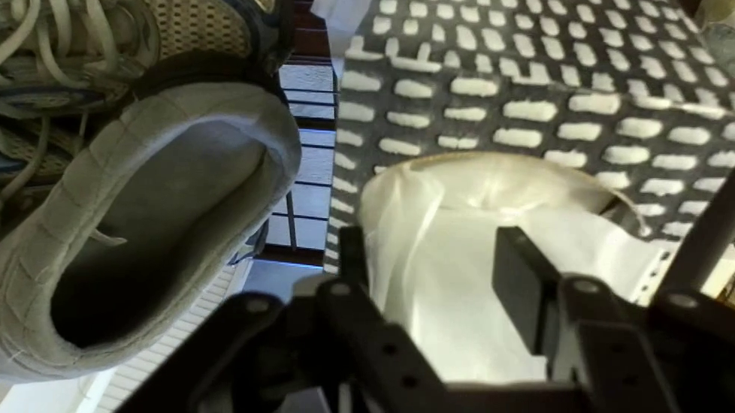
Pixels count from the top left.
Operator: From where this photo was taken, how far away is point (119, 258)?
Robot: about 0.276 meters
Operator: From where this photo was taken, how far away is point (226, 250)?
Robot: about 0.275 meters
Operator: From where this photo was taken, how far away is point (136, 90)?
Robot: about 0.221 meters
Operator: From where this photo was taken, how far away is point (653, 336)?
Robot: about 0.123 meters
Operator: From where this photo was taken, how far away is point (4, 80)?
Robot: about 0.233 meters
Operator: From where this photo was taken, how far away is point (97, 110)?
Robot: about 0.284 meters
